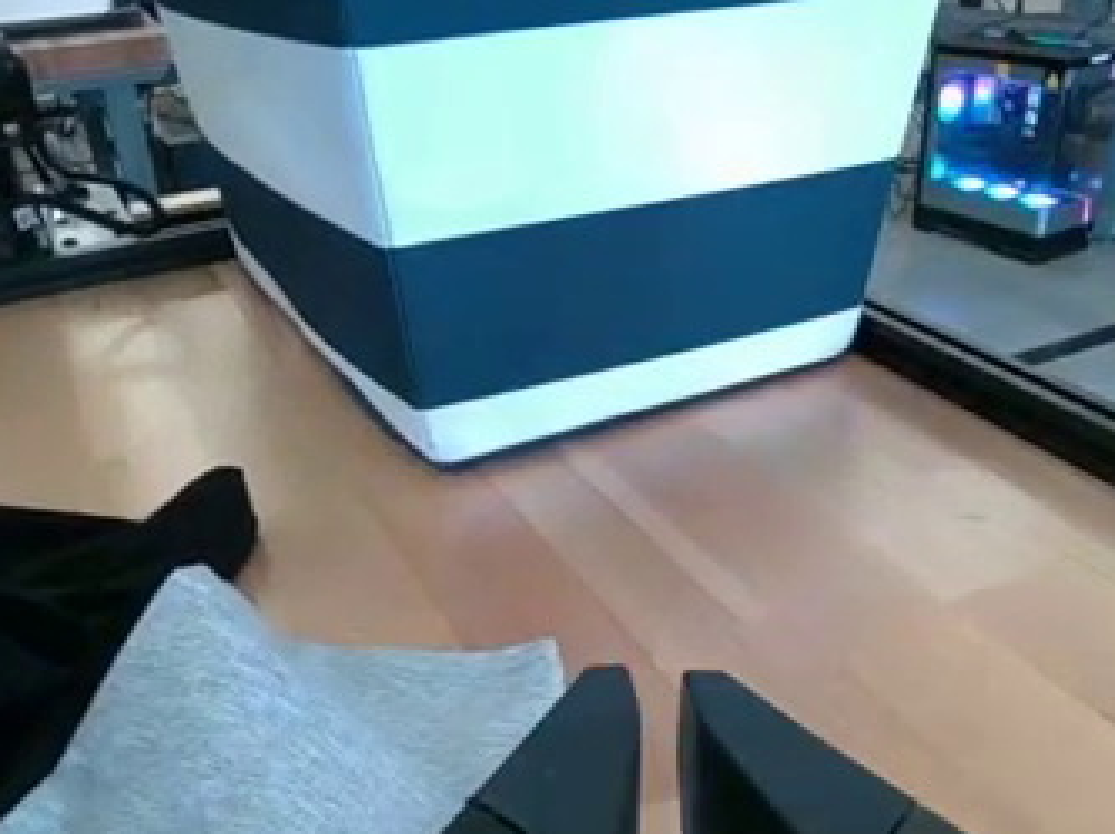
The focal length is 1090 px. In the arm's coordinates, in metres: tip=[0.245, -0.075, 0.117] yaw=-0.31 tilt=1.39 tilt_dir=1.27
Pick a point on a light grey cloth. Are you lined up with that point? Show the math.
Light grey cloth: at (259, 788)
Going straight down, the gripper lands: below the image
Offset right in the image ≈ -0.084 m
Offset up in the image ≈ 0.097 m
Image right, in the arm's axes = (cos(yaw), sin(yaw)) = (cos(-0.31), sin(-0.31)) = (0.952, -0.305)
Image up, in the arm's axes = (-sin(yaw), cos(yaw)) = (0.305, 0.952)
Move = offset right * image right + offset up * image up = -0.084 * (0.952, -0.305) + 0.097 * (0.305, 0.952) = (-0.050, 0.118) m
Target = tip + move = (0.245, -0.075) + (-0.050, 0.118) = (0.195, 0.043) m
Distance to move = sqrt((-0.050)^2 + 0.118^2) = 0.128 m
Lined up (within 0.02 m)? 0.128 >= 0.02, so no
